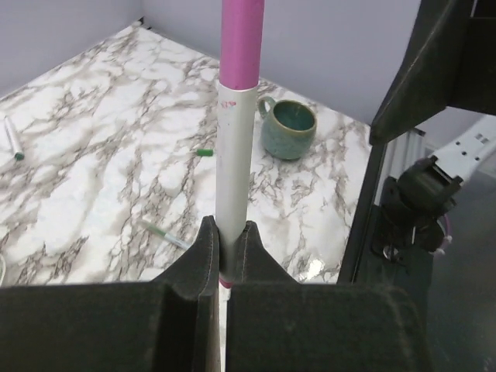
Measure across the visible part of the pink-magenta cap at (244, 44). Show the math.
Real span ~ 1.1 cm
Opposite edges: (221, 43), (261, 45)
Span in the image = sqrt((261 - 221)**2 + (45 - 43)**2) = 40 px
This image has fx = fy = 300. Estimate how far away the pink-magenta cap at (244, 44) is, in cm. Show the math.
Depth = focal length * real span / span in the image = 300 * 1.1 / 40 = 8.2 cm
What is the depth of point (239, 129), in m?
0.10
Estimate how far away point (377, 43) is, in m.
0.66
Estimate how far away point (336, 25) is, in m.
0.67
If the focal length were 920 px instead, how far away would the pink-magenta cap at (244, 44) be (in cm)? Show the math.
Depth = focal length * real span / span in the image = 920 * 1.1 / 40 = 25.3 cm
